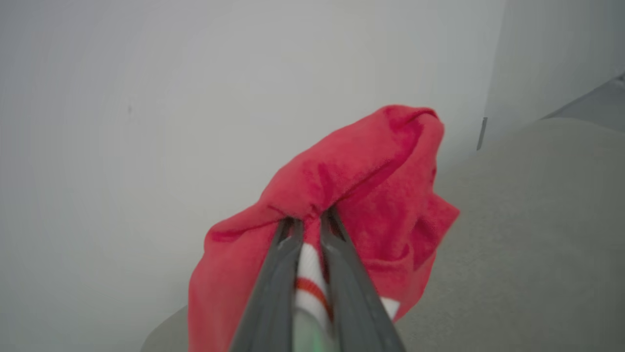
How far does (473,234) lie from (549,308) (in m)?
0.134

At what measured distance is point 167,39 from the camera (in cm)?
33.2

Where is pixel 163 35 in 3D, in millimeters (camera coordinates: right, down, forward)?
(-204, -187, 327)

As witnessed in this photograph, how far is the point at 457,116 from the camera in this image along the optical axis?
1.957 ft

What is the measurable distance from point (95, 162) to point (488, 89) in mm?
839

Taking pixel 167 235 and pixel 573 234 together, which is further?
pixel 167 235

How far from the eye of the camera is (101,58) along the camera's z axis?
31.7cm

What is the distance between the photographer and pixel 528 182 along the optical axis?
455mm

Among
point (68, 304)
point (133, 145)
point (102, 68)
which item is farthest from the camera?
point (68, 304)

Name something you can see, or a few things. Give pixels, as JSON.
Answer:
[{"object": "garment", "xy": [361, 176]}]

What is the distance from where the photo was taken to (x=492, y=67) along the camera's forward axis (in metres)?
0.549

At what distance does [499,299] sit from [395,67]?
0.419 metres

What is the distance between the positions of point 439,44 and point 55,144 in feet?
2.272

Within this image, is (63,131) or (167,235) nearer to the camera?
(63,131)

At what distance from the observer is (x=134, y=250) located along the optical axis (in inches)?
19.73

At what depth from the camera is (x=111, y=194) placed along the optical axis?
420mm

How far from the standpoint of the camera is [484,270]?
35.4 centimetres

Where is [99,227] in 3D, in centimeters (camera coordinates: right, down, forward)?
(-40.4, 11.1, 44.8)
